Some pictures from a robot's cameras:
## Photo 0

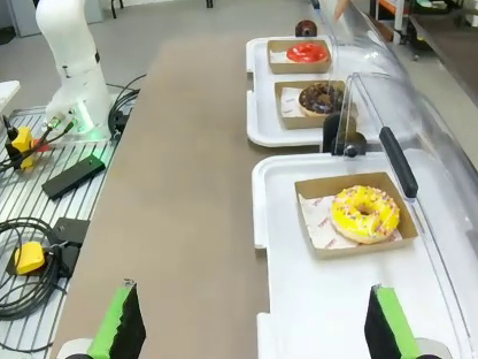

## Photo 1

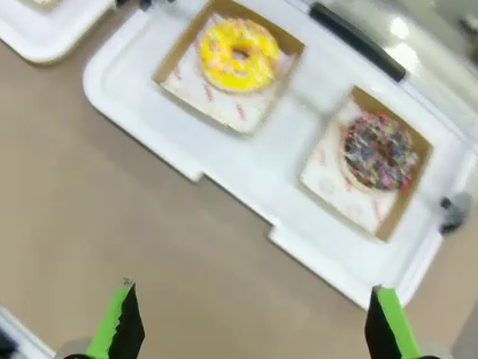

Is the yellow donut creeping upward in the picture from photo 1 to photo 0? no
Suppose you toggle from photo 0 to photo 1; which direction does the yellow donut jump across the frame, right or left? left
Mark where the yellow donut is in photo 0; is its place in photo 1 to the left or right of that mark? left
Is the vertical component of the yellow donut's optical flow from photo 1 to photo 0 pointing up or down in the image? down
